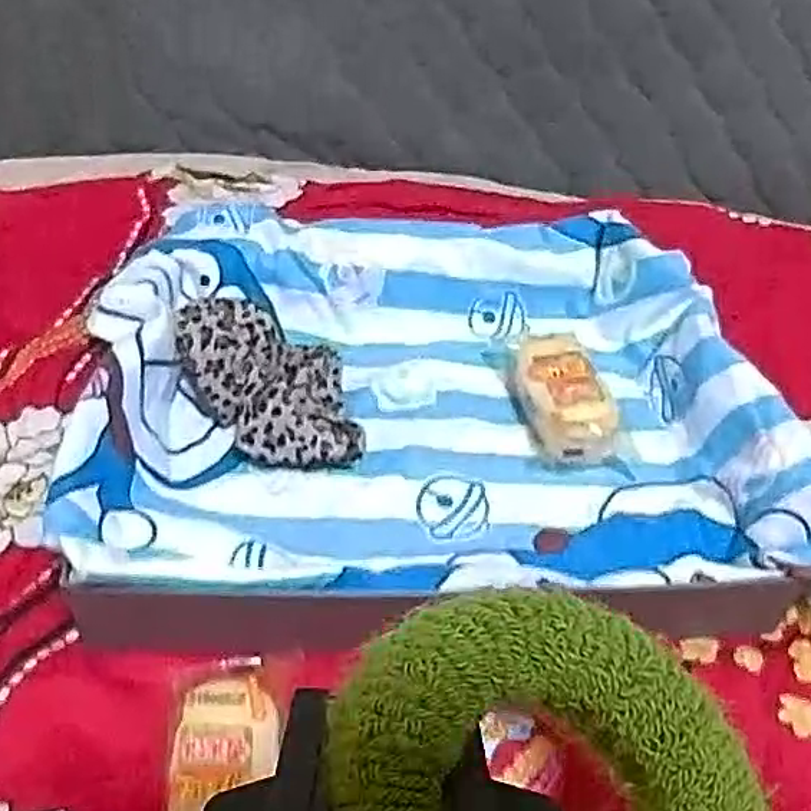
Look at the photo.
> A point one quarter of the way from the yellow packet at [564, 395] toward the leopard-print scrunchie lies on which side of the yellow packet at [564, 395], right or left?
left
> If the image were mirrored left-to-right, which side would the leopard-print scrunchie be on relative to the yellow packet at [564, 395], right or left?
right
